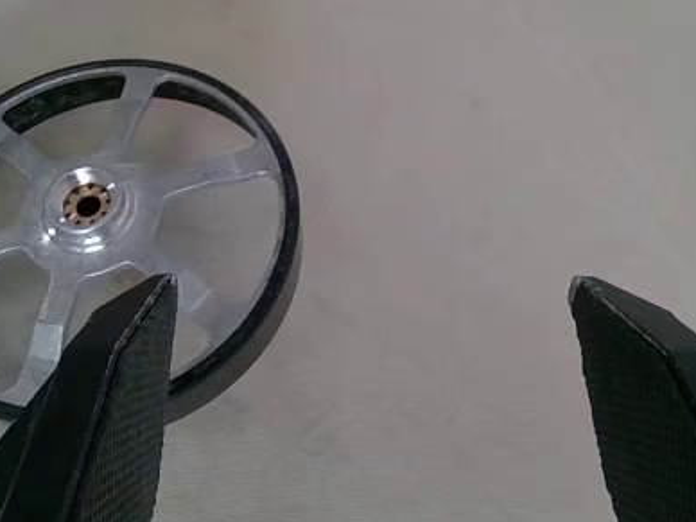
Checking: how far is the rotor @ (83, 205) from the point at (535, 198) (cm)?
11.8 centimetres

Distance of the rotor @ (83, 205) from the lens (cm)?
14.7 centimetres

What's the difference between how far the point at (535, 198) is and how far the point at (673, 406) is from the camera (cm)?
11.6 centimetres

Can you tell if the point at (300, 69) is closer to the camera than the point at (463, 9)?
yes

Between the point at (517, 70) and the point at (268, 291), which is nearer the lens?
the point at (268, 291)

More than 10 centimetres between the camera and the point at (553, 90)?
yes

